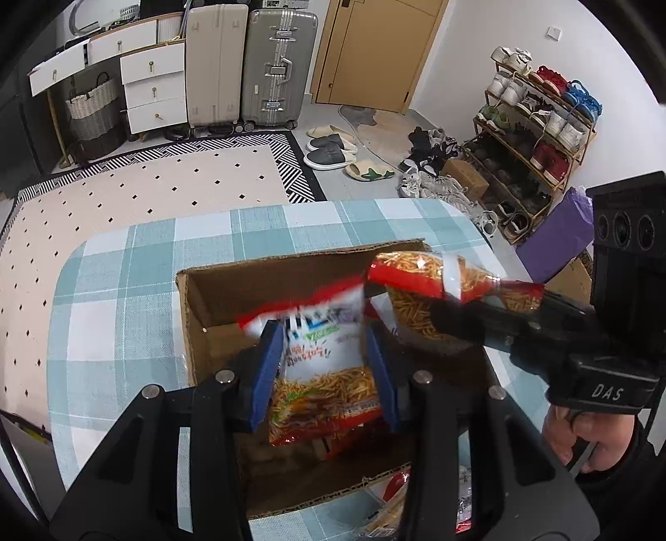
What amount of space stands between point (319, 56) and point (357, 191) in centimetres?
125.1

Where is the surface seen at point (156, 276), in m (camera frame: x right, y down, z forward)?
(-0.199, 0.018, 0.255)

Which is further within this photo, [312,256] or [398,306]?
[312,256]

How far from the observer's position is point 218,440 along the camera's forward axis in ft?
0.163

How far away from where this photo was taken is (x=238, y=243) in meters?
0.308

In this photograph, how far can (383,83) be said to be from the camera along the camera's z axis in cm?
180.9

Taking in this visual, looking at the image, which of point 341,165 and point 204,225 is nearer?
point 204,225

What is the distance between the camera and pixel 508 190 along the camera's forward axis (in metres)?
1.188

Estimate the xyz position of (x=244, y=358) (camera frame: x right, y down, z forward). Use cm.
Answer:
(-3.2, 3.8, 9.3)

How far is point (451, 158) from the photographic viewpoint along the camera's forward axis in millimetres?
1416

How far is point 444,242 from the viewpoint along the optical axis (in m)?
0.390

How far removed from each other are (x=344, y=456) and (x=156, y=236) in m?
0.335

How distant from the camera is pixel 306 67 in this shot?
3.601 feet

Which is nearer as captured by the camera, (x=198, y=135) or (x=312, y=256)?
(x=312, y=256)

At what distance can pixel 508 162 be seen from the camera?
48.21 inches

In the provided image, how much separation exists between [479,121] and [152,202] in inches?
71.31

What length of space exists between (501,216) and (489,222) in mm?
391

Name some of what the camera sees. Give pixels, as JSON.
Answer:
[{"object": "snack bag", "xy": [322, 382]}, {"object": "open cardboard box", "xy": [195, 316]}]
